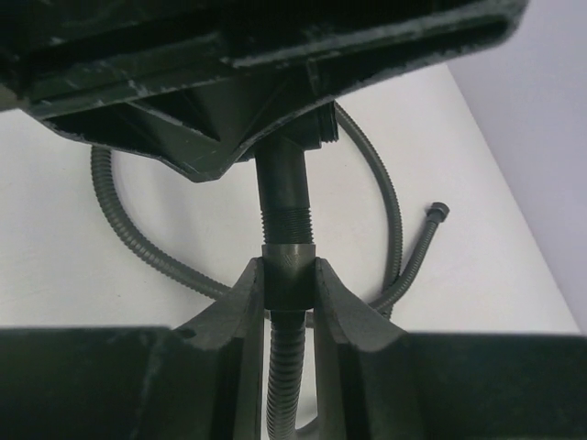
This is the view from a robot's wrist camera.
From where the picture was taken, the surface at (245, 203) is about 0.318 m away.
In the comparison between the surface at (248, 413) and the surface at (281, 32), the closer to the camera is the surface at (281, 32).
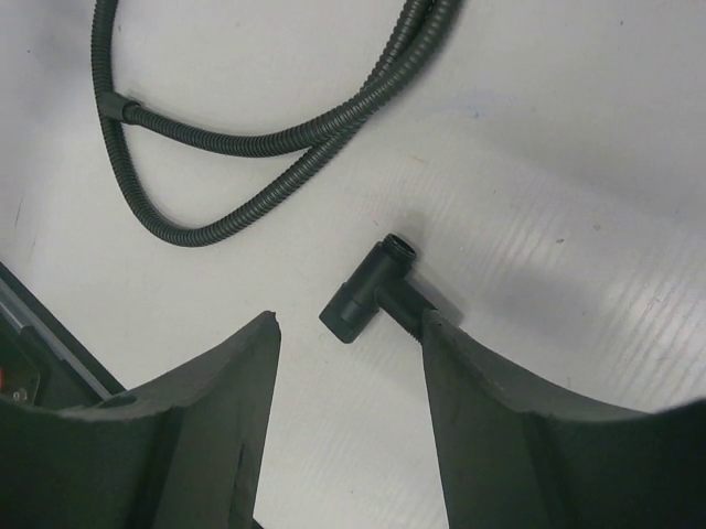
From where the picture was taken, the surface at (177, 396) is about 0.078 m away.
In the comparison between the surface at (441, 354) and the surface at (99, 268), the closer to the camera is the surface at (441, 354).
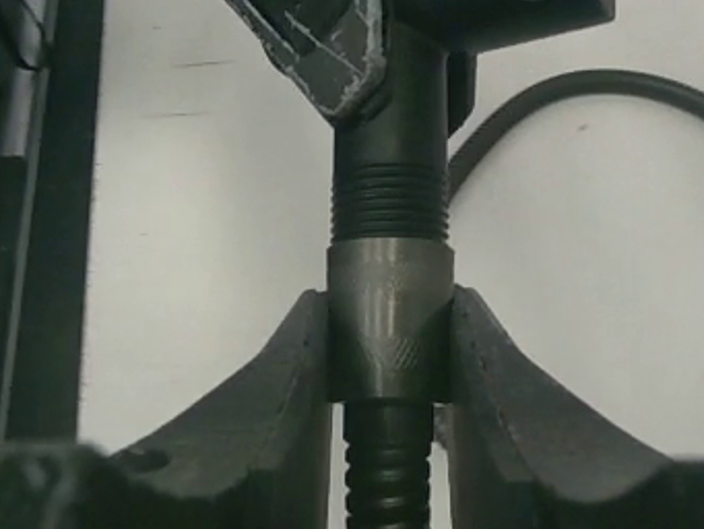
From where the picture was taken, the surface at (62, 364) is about 0.374 m away.
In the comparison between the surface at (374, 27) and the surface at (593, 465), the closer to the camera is the surface at (593, 465).
